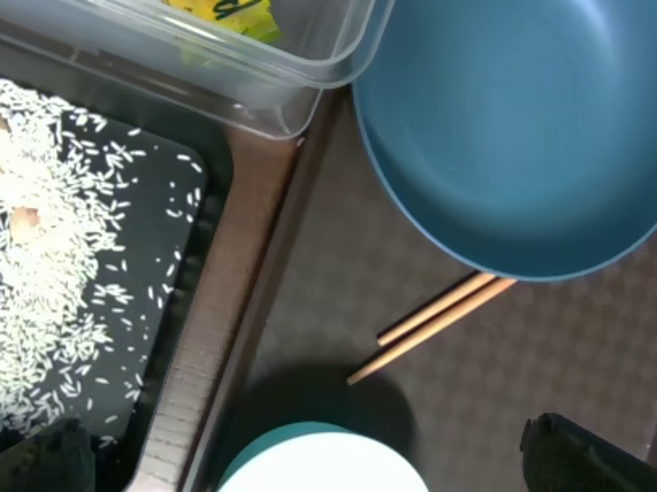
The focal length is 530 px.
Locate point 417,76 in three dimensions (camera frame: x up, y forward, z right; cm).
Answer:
(9.5, 29.9, 4.9)

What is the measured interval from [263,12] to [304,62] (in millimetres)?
74

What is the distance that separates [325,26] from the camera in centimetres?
26.7

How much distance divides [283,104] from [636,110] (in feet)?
0.682

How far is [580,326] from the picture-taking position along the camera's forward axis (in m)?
0.335

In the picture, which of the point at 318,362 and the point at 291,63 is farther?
the point at 318,362

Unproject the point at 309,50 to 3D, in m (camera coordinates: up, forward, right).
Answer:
(0.101, 0.274, -0.010)

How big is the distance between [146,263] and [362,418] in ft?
0.485

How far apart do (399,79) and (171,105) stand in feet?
0.409

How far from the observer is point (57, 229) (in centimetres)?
25.3

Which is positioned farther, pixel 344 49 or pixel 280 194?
pixel 280 194

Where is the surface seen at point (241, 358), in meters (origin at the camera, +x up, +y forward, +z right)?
(-0.061, 0.280, -0.047)

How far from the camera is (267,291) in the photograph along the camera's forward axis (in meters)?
0.282

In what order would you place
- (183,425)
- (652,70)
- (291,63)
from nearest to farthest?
(291,63)
(183,425)
(652,70)

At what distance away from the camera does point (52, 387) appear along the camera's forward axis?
256mm

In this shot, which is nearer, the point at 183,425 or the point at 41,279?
the point at 41,279

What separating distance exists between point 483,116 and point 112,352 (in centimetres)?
24.4

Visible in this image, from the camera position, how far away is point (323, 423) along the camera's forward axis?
0.949 ft

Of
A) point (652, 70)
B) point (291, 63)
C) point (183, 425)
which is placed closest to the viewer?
point (291, 63)

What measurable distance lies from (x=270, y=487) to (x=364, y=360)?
8.6 cm

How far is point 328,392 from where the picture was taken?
0.292m

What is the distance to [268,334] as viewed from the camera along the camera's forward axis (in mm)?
283

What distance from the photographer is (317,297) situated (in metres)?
0.290
